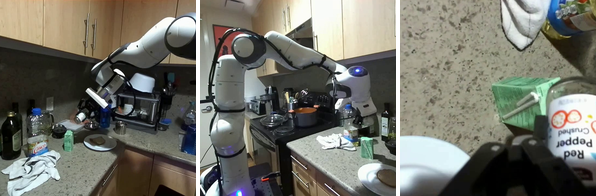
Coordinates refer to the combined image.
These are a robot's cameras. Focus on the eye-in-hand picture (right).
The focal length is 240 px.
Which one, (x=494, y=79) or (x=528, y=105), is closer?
(x=528, y=105)

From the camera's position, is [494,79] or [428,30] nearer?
[428,30]

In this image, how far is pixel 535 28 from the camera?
359mm

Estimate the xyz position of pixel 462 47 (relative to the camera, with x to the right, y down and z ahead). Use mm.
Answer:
(-47, -69, 343)

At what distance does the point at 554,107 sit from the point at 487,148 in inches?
2.31

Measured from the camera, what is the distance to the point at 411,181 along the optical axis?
0.314 m

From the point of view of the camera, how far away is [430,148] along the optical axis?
0.312 m

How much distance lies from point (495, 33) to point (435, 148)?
184mm

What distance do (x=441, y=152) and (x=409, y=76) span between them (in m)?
0.103

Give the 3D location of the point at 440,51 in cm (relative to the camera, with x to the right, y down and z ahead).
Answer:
(-7.4, -6.1, 32.9)

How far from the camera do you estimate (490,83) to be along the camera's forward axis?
367mm

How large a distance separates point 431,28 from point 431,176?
0.622 ft

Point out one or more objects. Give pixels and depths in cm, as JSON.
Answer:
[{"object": "red pepper bottle", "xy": [581, 135], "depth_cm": 13.2}]

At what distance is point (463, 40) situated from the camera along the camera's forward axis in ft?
1.125

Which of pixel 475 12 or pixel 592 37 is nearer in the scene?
pixel 475 12

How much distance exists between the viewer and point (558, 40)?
42.8 centimetres

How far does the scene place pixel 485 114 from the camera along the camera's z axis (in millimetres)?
367

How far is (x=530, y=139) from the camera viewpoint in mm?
125
